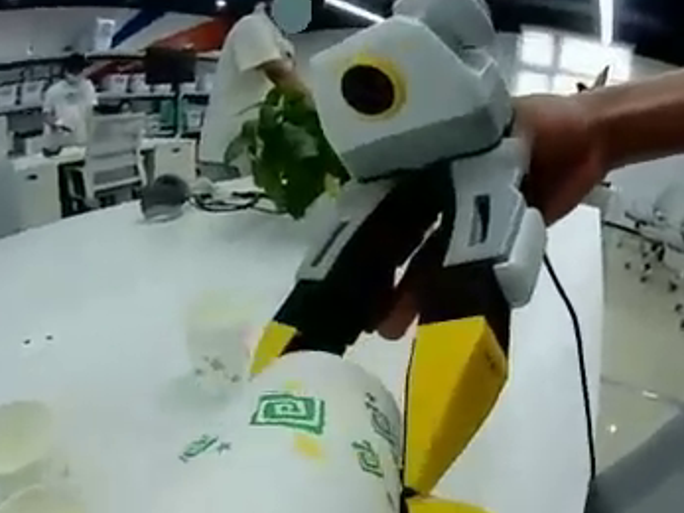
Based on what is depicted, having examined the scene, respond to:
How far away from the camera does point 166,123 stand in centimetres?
387.4

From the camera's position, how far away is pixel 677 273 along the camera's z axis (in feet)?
11.23

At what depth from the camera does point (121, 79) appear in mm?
4176

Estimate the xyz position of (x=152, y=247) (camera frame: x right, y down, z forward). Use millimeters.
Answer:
(-378, -24, 772)

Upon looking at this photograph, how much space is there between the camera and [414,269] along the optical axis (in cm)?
21.1

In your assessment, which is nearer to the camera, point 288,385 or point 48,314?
point 288,385

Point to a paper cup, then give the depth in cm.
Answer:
(276, 504), 6.4 cm

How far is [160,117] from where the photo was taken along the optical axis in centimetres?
384.8

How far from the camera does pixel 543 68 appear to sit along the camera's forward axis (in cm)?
461.5

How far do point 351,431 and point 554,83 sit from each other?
577.7cm

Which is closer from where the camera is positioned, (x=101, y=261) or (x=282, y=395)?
(x=282, y=395)

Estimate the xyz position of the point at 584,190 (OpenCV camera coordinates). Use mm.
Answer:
(143, -43, 218)

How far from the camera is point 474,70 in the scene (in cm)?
15.0

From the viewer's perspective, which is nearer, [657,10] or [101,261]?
[101,261]

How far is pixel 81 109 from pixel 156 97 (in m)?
1.57

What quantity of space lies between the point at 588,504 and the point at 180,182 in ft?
3.43

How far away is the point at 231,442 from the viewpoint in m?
0.08

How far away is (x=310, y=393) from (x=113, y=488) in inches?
10.87
